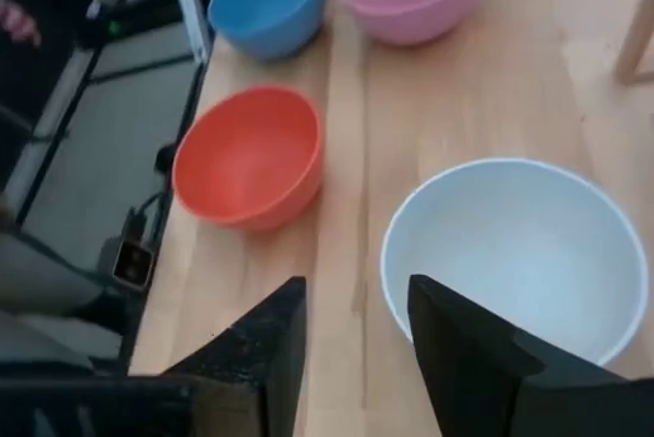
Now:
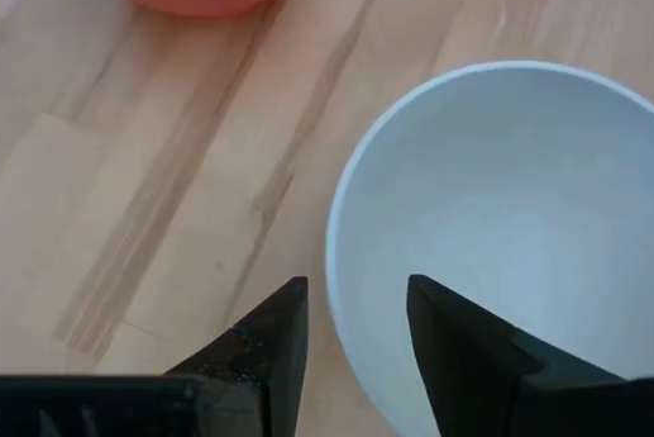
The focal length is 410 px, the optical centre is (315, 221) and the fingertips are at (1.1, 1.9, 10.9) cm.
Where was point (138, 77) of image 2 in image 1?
[263, 269]
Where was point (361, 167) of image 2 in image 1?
[391, 250]
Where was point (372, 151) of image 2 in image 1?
[395, 239]
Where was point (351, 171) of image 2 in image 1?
[384, 254]
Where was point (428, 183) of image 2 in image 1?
[442, 253]
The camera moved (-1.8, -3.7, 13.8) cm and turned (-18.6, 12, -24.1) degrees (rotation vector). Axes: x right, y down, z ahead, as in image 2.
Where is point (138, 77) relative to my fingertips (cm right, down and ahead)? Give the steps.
Match in image 1: (263, 269)
Lens distortion: small
Corrected for the turn = (263, 269) rotated by (18.6, -12, 24.1) degrees = (184, 90)
Disparity in x = 184 - 138 = 46 px
Pixels from centre = 184 - 315 = -131 px
Depth = (focal length * move right - pixels from centre * move ahead) / disparity = (410 * (-1.8) - (-131) * 13.8) / 46 = (-738 - (-1807.8)) / 46 = 1069.8 / 46 = 23.3 cm
Right of the camera = (x - centre x) * depth / focal length = (138 - 315) * 23.3 / 410 = -10.1 cm
Down from the camera = (y - centre y) * depth / focal length = (77 - 221) * 23.3 / 410 = -8.2 cm
From the fingertips = (right, down, depth) - fingertips = (-10.1, -8.2, 23.3) - (1.1, 1.9, 10.9) = (-11.2, -10.1, 12.4) cm
Would the fingertips close on that exact spot? no
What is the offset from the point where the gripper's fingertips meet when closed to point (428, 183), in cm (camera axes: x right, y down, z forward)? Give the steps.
Match in image 1: (442, 253)
Lens distortion: small
Corrected for the turn = (442, 253) rotated by (18.6, -12, 24.1) degrees = (359, 153)
Disparity in x = 359 - 428 = -69 px
Pixels from centre = 359 - 315 = 44 px
Depth = (focal length * move right - pixels from centre * move ahead) / disparity = (410 * (-1.8) - 44 * 13.8) / (-69) = (-738 - 607.2) / (-69) = -1345.2 / (-69) = 19.5 cm
Right of the camera = (x - centre x) * depth / focal length = (428 - 315) * 19.5 / 410 = 5.4 cm
Down from the camera = (y - centre y) * depth / focal length = (183 - 221) * 19.5 / 410 = -1.8 cm
From the fingertips = (right, down, depth) - fingertips = (5.4, -1.8, 19.5) - (1.1, 1.9, 10.9) = (4.3, -3.7, 8.6) cm
Would the fingertips close on that exact spot? no
